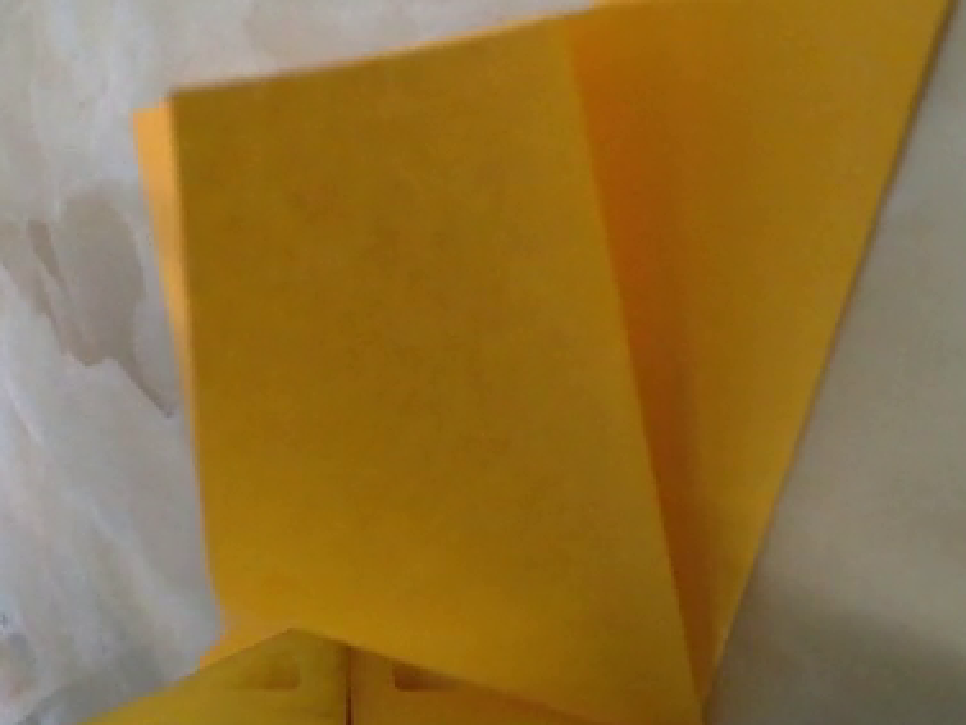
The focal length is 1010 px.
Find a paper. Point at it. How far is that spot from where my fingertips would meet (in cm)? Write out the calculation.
Where the fingertips would meet: pixel (350, 678), depth: about 9.3 cm
Paper: pixel (511, 285), depth: about 6.4 cm
Forward = object depth - fingertip depth = 6.4 - 9.3 = -2.9 cm
Right of the fingertips: about 1.0 cm
Down from the fingertips: about -3.6 cm
Total distance = sqrt(forward^2 + right^2 + down^2) = sqrt((-2.9)^2 + 1.0^2 + (-3.6)^2) = 4.7 cm
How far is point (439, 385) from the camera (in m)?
0.07
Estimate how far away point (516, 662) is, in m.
0.07
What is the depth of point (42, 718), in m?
0.23
